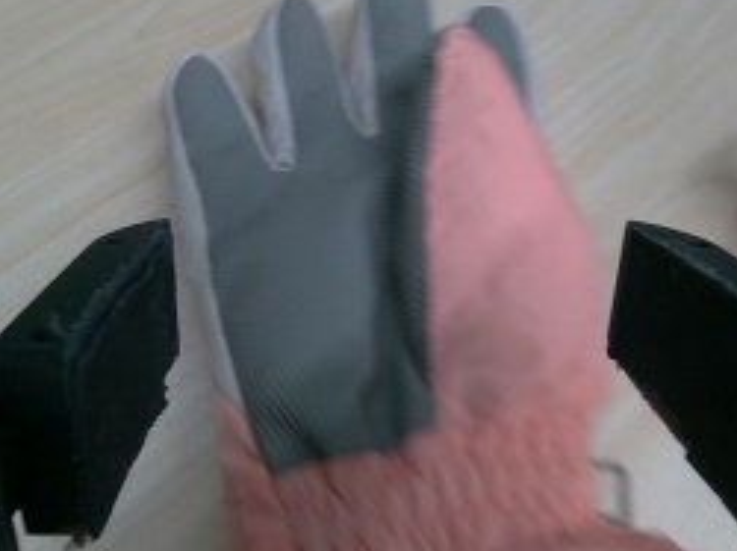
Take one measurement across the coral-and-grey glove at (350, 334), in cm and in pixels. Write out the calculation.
Actual span ≈ 8.9 cm
Endpoints: (218, 381), (591, 250)
Apparent span = √((591 - 218)² + (381 - 250)²) = 395 px
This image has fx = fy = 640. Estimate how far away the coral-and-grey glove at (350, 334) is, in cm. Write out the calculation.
Distance = focal length × actual span / apparent span = 640 × 8.9 / 395 = 14.4 cm
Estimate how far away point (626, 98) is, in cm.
22.9
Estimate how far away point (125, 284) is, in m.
0.082
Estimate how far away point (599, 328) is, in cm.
14.0
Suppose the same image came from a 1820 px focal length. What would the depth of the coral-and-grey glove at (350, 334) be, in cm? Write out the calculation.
Distance = focal length × actual span / apparent span = 1820 × 8.9 / 395 = 41.0 cm
